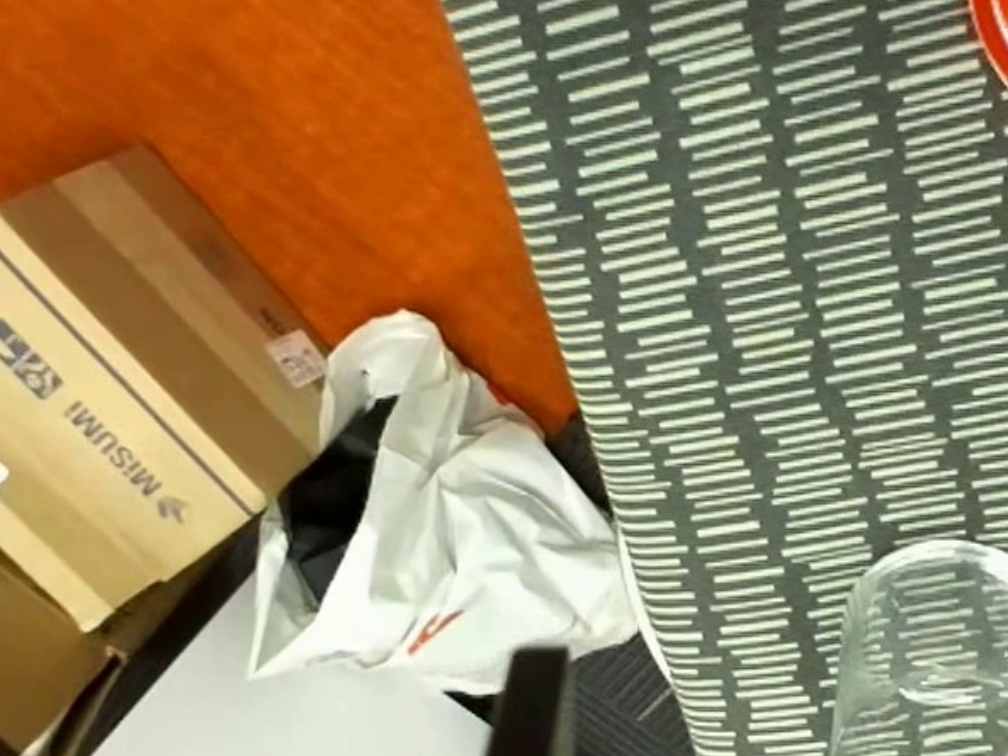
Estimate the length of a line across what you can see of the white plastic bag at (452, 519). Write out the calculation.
Actual size ≈ 27.8 cm
Edge pixels: (439, 687), (465, 368)
Size in pixels = √((465 − 439)² + (687 − 368)²) = 320 px
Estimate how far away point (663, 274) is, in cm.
41.9
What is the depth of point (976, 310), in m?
0.411
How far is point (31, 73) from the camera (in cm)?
100.6
